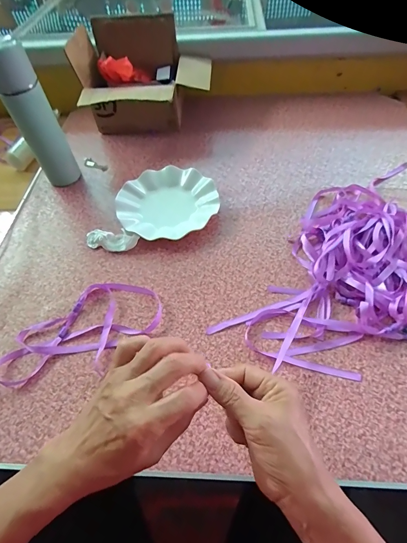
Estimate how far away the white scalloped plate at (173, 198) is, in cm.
56.6
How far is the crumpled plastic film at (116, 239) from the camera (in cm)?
52.3
